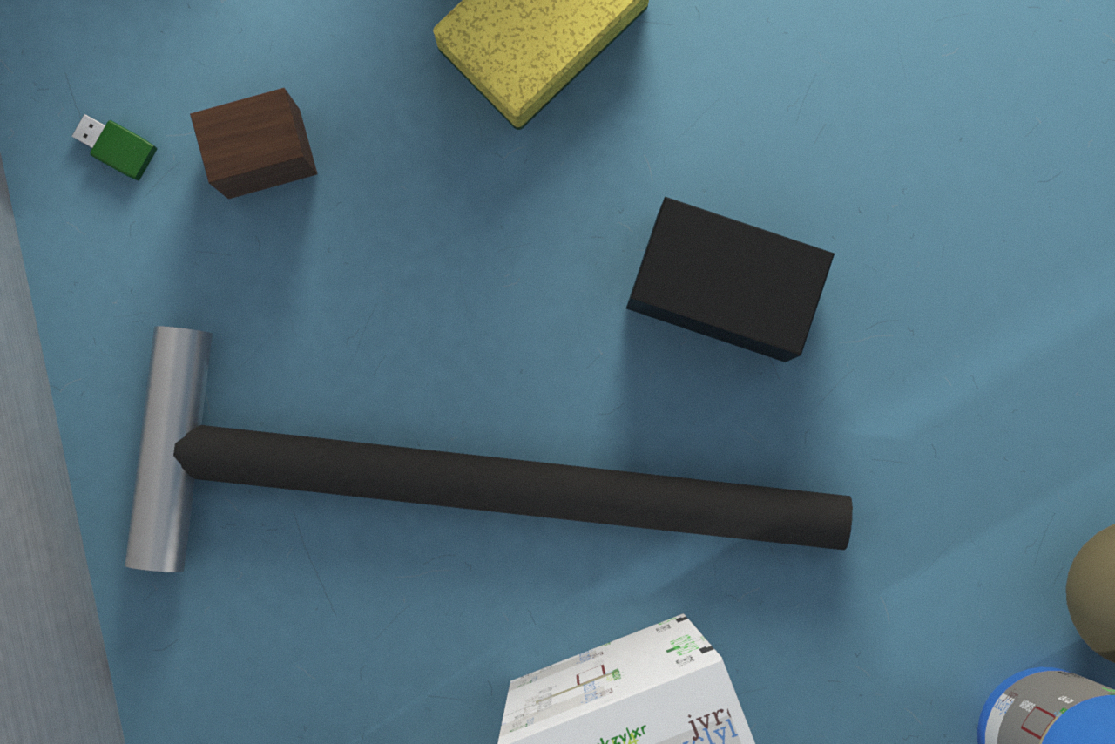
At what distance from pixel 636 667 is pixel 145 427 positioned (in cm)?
25.9

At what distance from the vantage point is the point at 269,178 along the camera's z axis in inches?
31.27

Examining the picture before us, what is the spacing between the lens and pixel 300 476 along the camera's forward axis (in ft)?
2.577

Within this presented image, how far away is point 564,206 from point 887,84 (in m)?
0.163

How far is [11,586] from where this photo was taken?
69.3 centimetres

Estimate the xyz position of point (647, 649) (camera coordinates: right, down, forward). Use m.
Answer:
(0.038, 0.116, 0.726)

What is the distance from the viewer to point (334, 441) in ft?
2.603

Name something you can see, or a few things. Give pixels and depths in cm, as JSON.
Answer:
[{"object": "block", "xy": [253, 144], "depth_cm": 76.9}, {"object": "plug", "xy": [116, 146], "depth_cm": 80.8}]

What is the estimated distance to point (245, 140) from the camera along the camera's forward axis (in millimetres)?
770

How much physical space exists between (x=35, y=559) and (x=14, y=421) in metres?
0.061

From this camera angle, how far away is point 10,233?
0.804m

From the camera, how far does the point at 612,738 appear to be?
619 millimetres

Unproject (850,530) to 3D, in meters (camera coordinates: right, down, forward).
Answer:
(0.132, 0.072, 0.783)

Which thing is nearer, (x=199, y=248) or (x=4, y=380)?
(x=4, y=380)

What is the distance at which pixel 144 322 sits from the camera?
0.813 meters

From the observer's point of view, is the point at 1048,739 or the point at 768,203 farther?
the point at 768,203

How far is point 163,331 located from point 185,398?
32 millimetres
